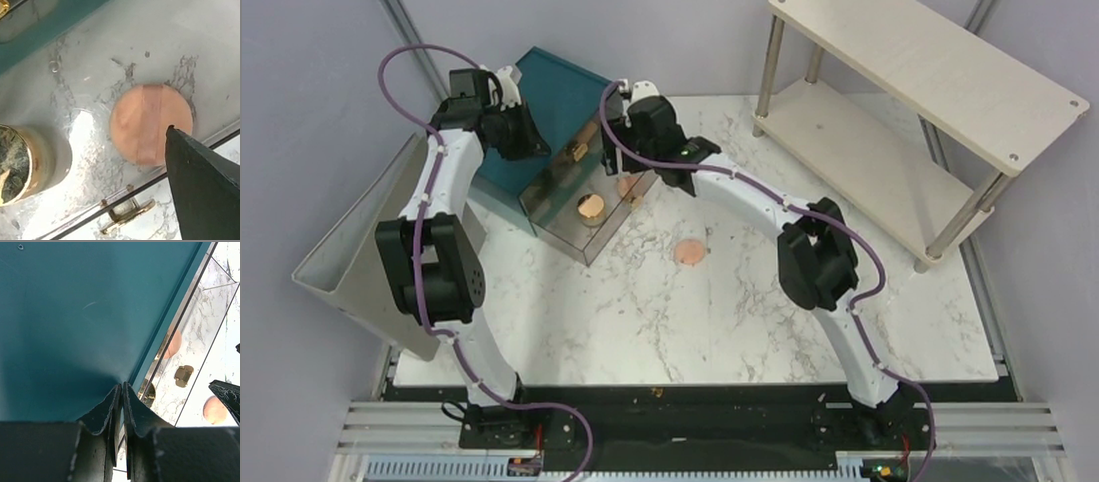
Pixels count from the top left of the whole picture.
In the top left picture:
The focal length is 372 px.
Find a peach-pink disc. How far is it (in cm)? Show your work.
Pixel: (151, 122)
Edge pixels: (121, 154), (177, 91)
Size in pixels = √((177 − 121)² + (154 − 91)²) = 84 px
Physical size ≈ 6.0 cm
Distance = focal length × physical size / size in pixels = 372 × 6.0 / 84 = 26.6 cm
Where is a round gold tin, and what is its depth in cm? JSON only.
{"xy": [11, 163], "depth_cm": 24.8}
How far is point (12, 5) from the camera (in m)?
0.22
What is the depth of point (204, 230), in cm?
10.3
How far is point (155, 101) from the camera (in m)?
0.26
